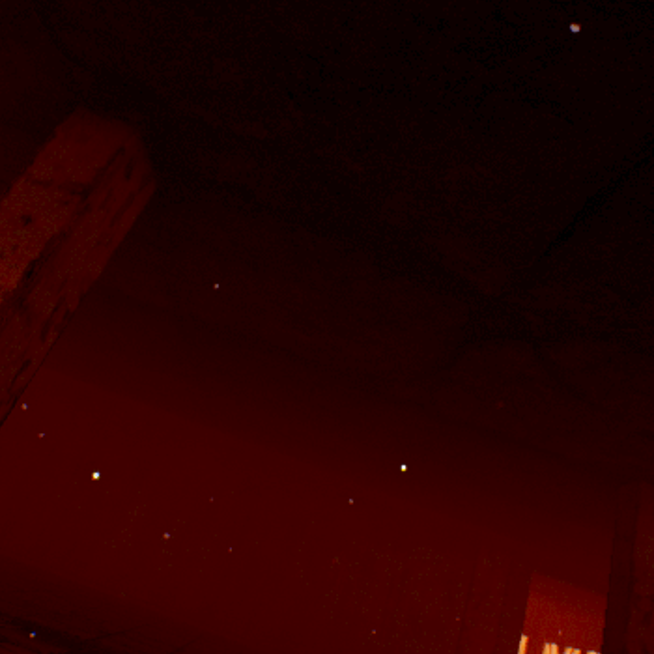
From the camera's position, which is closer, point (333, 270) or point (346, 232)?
point (346, 232)

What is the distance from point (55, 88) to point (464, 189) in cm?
246

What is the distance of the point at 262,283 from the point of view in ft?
16.0

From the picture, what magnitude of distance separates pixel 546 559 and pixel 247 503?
198 inches

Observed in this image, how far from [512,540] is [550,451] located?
16.4ft

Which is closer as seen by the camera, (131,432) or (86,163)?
(86,163)

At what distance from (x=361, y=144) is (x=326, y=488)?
28.1ft

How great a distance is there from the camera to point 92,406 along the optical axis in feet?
34.9

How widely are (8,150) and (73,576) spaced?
7308 mm

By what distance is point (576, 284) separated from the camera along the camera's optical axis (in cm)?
306

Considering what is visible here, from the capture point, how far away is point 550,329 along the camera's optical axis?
386 centimetres

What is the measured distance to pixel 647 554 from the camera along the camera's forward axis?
17.8ft

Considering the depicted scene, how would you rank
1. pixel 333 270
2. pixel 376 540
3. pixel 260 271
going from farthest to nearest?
pixel 376 540
pixel 260 271
pixel 333 270

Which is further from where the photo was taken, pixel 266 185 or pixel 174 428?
pixel 174 428

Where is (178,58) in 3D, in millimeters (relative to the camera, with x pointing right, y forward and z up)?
(-607, 2412, 1108)

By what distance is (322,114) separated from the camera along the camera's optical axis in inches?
96.1

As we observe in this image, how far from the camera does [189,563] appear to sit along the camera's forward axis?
9851mm

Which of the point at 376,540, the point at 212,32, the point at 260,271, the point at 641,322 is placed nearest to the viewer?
the point at 212,32

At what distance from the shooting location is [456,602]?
9.85 meters

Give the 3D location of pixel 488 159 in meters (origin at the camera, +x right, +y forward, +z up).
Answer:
(0.64, 2.27, 0.67)

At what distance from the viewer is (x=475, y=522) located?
10.2m

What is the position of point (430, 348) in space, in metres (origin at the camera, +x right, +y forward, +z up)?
(0.84, 4.80, -0.16)

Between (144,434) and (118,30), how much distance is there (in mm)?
8868
